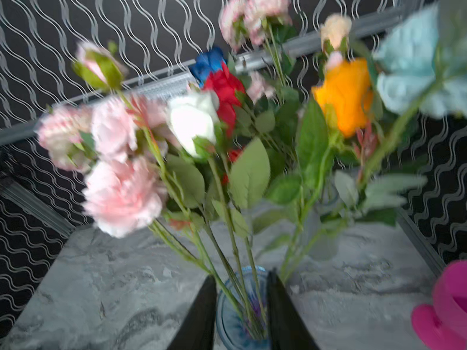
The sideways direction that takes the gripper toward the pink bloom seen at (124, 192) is left.
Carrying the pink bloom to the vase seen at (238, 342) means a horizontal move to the right in the frame.
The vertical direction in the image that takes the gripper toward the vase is down.
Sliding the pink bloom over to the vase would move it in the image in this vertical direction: down.
